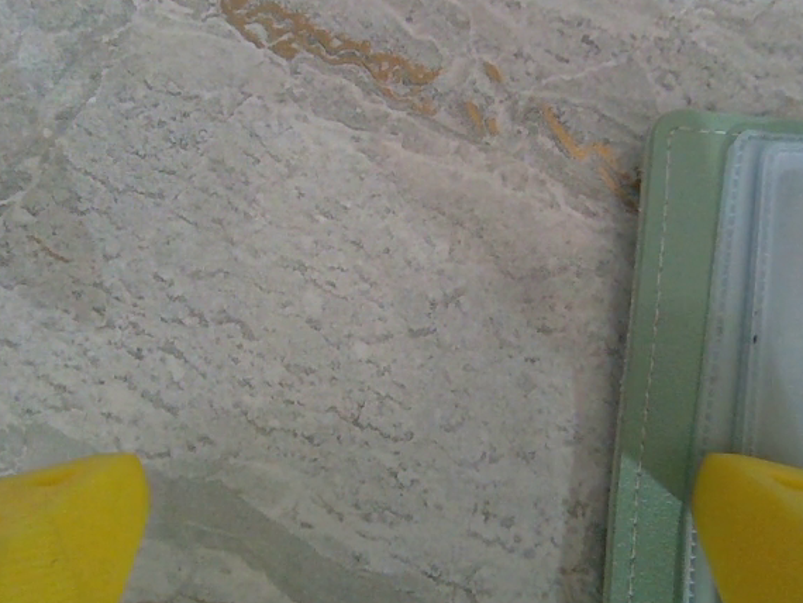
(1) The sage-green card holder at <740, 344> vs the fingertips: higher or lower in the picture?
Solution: higher
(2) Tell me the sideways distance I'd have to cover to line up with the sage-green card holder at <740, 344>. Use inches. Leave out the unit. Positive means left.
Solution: -2.1
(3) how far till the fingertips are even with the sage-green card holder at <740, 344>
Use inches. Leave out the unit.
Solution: 0.4
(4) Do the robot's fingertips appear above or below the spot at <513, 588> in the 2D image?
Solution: above
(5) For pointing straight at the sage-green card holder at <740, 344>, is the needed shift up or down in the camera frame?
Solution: up
